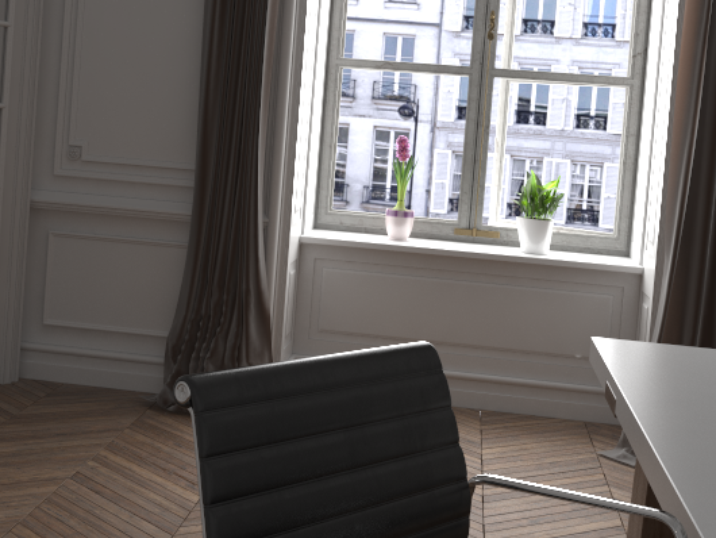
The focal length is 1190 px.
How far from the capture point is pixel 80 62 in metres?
5.00

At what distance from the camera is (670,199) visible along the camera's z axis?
4734mm

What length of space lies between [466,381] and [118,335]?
5.02ft

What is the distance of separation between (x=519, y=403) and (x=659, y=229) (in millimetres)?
1013

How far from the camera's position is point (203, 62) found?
488 centimetres

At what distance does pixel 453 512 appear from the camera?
170cm

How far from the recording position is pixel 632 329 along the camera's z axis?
526 centimetres

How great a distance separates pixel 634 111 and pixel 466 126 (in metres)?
0.75

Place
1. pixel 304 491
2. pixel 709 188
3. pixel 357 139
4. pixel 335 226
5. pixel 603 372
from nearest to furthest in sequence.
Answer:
pixel 304 491, pixel 603 372, pixel 709 188, pixel 335 226, pixel 357 139

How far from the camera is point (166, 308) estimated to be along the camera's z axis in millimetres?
5080

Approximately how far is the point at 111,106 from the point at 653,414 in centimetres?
335

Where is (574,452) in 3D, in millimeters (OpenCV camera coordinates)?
(838, 704, 4795)

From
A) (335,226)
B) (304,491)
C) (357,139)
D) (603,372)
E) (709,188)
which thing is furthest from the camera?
(357,139)

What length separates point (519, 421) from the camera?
521 centimetres

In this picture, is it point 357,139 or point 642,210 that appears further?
point 357,139

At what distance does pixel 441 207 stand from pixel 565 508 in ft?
14.9

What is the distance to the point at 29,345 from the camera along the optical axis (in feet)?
16.8

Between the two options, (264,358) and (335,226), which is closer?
(264,358)

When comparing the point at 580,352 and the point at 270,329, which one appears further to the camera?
the point at 580,352

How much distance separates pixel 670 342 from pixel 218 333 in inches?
70.4

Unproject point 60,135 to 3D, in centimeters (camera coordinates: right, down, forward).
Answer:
(-128, -57, 503)

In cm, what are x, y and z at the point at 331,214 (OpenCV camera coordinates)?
(-13, -26, 564)

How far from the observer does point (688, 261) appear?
4.74 m
